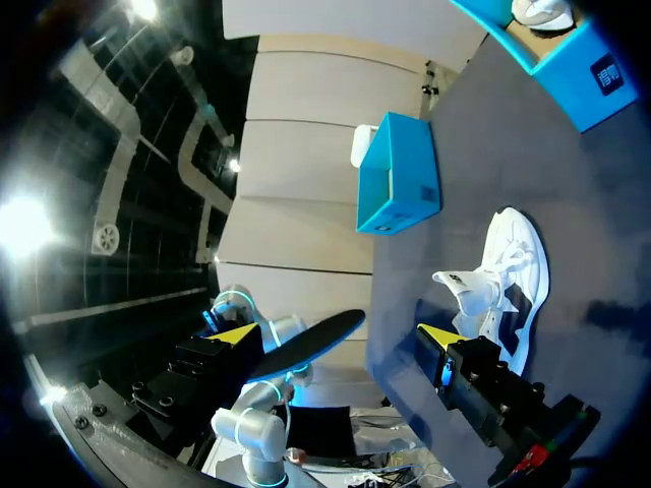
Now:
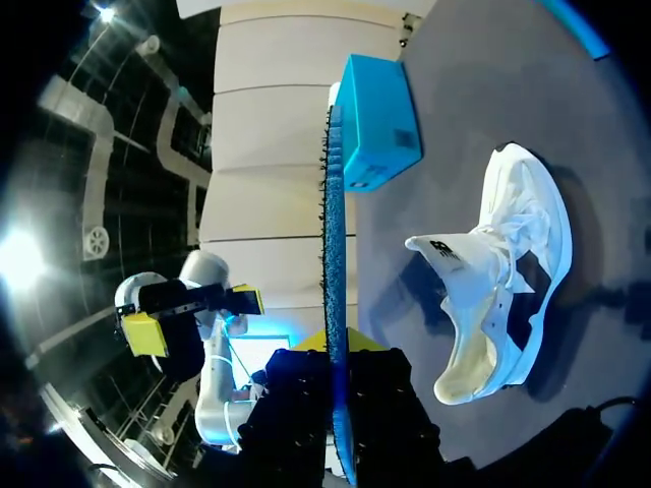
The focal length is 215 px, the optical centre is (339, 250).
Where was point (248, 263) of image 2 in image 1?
[261, 289]
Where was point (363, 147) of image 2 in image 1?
[395, 198]
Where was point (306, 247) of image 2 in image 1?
[324, 281]
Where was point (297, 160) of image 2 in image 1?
[318, 196]
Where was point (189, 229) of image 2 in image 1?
[199, 246]
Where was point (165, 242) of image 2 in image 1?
[175, 254]
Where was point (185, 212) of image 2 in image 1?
[197, 230]
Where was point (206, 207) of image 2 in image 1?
[227, 230]
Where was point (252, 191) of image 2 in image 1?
[273, 221]
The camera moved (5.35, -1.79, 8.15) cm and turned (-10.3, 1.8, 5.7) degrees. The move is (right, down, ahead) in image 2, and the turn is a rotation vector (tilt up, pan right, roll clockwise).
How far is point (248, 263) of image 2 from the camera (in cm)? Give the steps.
In image 1: (261, 289)
Lens distortion: small
Corrected for the turn = (261, 289) rotated by (10.3, -1.8, -5.7) degrees = (257, 258)
Disparity in x = 257 − 248 = 9 px, too small to triangulate
Depth by eye ≈ 169.0 cm
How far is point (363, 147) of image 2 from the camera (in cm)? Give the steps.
In image 1: (395, 198)
Lens distortion: too large to triangulate
Depth by eye ≈ 37.6 cm
